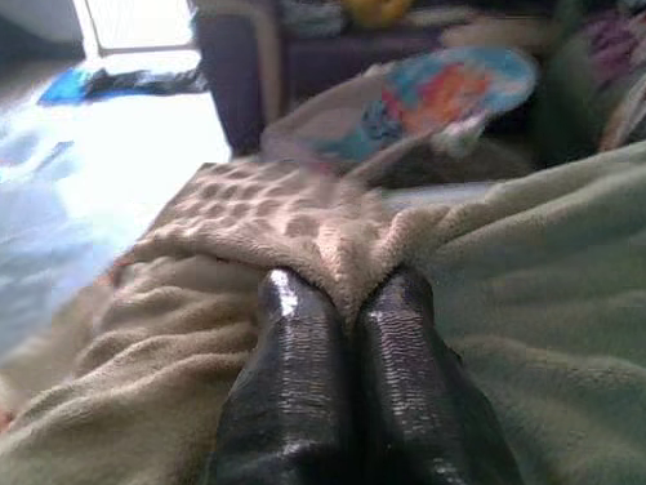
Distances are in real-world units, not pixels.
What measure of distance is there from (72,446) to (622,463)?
0.082 metres

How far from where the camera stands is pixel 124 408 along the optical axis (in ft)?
0.266

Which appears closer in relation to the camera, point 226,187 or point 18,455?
point 18,455

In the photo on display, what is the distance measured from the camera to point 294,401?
0.194ft

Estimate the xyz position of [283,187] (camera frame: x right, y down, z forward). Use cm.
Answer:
(-1.3, -1.8, 17.7)

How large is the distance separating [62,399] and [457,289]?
3.05 inches

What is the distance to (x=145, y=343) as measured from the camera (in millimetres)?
107

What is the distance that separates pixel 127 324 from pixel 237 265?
3.1 centimetres

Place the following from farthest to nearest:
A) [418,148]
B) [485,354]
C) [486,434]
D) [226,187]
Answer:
[418,148]
[226,187]
[485,354]
[486,434]

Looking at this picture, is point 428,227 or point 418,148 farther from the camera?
point 418,148

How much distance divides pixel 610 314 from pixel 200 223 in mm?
100

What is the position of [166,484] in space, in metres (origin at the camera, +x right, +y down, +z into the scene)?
(-0.022, 0.035, 0.073)

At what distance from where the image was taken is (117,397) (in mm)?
82

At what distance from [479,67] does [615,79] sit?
13.21 inches

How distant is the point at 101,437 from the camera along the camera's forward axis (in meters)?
0.076

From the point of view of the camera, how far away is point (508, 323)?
10.6 centimetres

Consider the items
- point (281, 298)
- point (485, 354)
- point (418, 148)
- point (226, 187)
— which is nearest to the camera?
point (281, 298)

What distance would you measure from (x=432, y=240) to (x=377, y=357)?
47 millimetres

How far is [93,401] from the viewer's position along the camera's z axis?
0.267 feet

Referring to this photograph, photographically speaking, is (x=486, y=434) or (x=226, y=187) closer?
(x=486, y=434)

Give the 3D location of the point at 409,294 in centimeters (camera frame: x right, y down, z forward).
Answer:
(1.3, 0.8, 8.1)

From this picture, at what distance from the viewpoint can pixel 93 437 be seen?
7.6 cm

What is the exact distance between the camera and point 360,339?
0.242 ft
